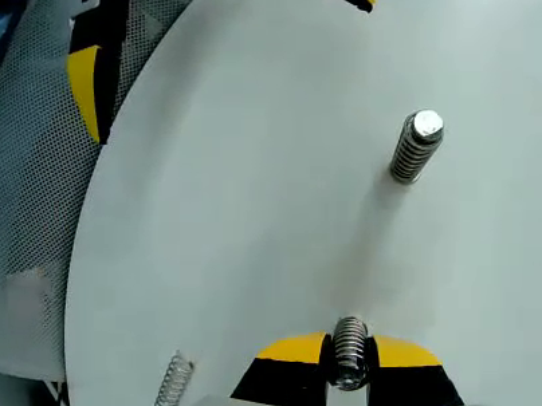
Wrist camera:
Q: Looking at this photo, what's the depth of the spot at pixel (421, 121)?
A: 0.085m
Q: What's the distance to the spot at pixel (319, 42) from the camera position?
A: 0.170m
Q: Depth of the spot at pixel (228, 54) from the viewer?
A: 0.190m
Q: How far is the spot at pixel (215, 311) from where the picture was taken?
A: 0.159m
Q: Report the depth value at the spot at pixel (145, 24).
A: 0.230m
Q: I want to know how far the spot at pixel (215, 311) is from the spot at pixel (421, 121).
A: 0.147m
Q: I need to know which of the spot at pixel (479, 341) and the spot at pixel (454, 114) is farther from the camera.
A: the spot at pixel (454, 114)
